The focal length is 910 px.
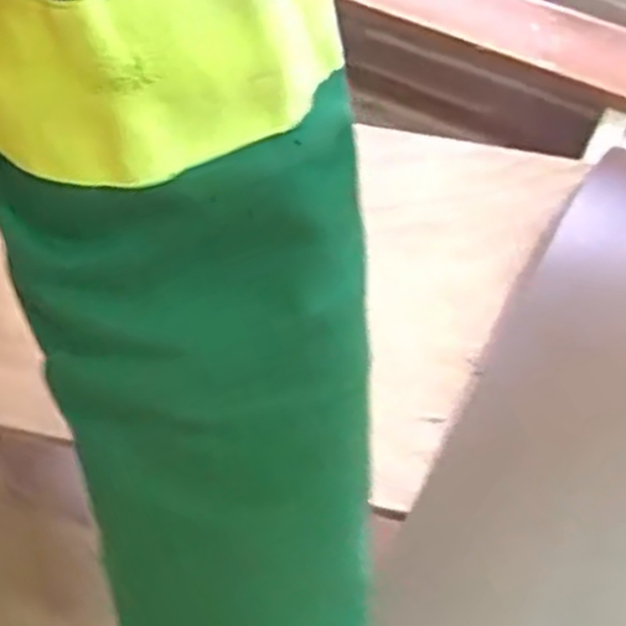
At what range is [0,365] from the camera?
489 mm

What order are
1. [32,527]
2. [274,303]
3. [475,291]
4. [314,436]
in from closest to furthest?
1. [274,303]
2. [314,436]
3. [475,291]
4. [32,527]

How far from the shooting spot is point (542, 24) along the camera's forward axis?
2.257ft

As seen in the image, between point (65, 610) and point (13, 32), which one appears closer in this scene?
point (13, 32)

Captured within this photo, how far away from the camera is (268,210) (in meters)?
0.232

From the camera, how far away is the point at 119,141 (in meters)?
0.203

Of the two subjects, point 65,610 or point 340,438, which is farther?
point 65,610

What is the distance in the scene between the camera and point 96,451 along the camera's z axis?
0.267 meters

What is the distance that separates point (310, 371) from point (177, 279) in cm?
5.2

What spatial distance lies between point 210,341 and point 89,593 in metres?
0.409

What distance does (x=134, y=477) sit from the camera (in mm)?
264

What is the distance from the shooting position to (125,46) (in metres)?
0.190

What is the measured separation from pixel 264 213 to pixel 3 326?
0.316 m

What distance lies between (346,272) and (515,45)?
48.5 cm

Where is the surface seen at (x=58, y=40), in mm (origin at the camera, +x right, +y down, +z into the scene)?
(-56, -59, 189)

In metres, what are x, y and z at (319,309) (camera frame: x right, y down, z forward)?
(0.001, -0.002, 0.255)

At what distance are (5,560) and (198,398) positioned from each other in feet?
1.365

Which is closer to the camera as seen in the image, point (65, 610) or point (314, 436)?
point (314, 436)

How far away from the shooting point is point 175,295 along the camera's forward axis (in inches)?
8.97

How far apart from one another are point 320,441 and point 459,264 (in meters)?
0.304

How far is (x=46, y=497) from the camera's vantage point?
63.4cm

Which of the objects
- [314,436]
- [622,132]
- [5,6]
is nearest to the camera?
[5,6]

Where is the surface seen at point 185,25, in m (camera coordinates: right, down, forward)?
(-0.028, -0.064, 0.196)
